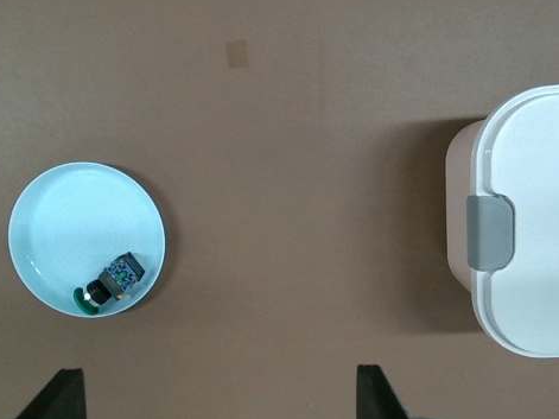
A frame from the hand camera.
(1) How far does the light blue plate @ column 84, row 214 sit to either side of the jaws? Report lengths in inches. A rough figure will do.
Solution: 8 in left
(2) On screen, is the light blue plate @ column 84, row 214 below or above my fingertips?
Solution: above
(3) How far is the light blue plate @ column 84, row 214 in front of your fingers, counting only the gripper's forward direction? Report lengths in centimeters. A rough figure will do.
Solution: 39 cm
